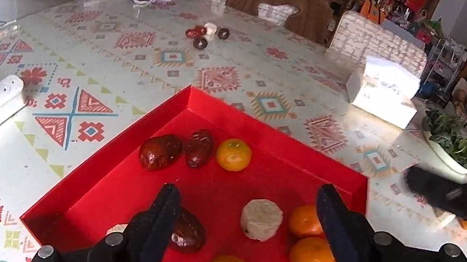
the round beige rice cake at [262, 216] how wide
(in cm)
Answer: 3.3 cm
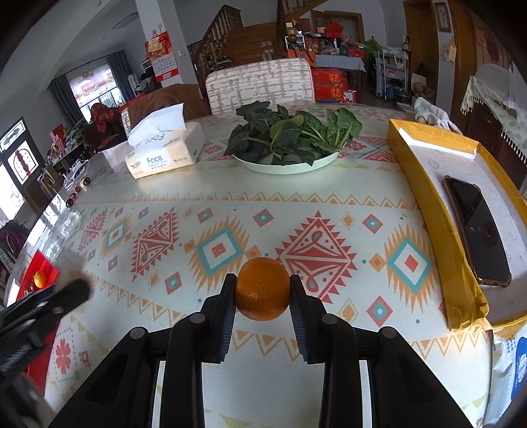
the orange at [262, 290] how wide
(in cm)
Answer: 2.9 cm
